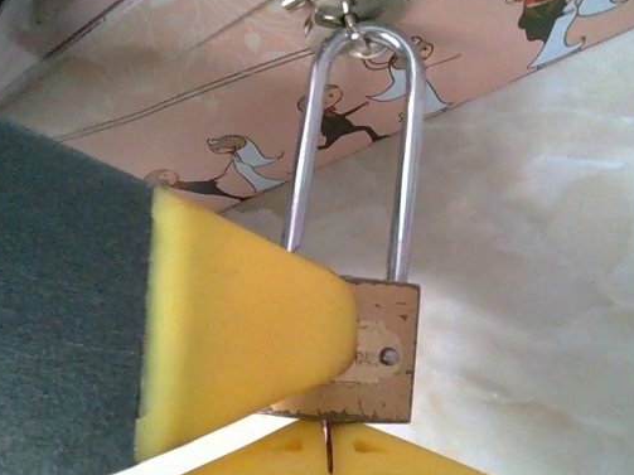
What's the z-distance of the key at (329, 436) from the camera? (Unit: cm) Answer in JSON.
=> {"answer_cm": 8.1}
Say the depth of the small brass padlock at (382, 359). (Unit: cm) Answer in JSON.
=> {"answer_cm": 8.7}
Checking: how far is the surface at (327, 122) from my camera right now? (Unit: cm) Answer in JSON.
=> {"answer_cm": 14.5}
